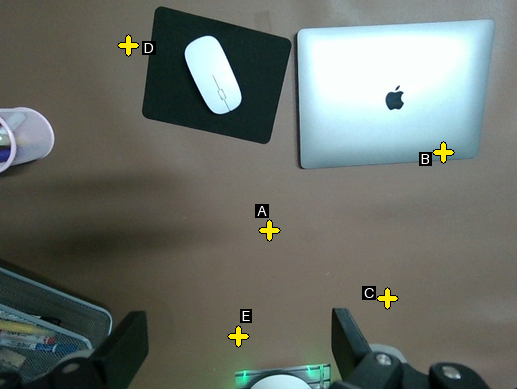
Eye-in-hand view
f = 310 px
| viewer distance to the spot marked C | 60.0 centimetres |
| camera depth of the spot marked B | 52.0 centimetres |
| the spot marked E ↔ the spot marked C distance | 29.9 centimetres |
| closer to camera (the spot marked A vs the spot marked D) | the spot marked D |
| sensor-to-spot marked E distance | 60.9 centimetres |
